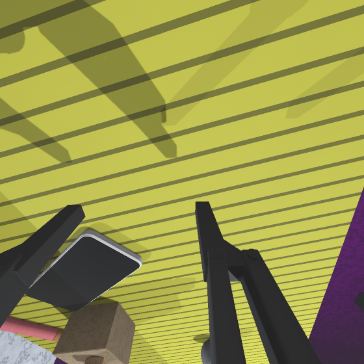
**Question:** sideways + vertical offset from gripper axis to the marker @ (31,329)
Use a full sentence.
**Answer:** Pointing the fingers straight at the marker @ (31,329) calls for a shift of 8.4 inches left and 10.3 inches down.

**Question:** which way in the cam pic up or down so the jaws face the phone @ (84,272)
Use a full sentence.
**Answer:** Seen from the hand camera, aiming at the phone @ (84,272) calls for a shift down.

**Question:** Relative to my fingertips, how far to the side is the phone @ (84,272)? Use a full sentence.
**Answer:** Compared with the fingertips, the phone @ (84,272) sits off to the side by 3.5 inches left.

